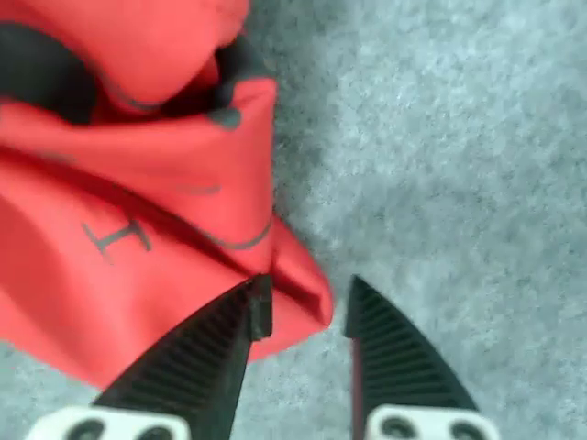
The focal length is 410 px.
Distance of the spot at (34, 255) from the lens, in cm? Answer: Somewhere near 15.9 centimeters.
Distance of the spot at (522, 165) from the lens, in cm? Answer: Somewhere near 14.7 centimeters.
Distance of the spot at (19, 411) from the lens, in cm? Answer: Somewhere near 21.7 centimeters.
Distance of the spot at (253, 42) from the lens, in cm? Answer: Somewhere near 13.1 centimeters.
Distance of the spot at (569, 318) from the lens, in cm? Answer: Somewhere near 17.7 centimeters.
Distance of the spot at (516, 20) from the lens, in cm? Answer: Somewhere near 12.6 centimeters.
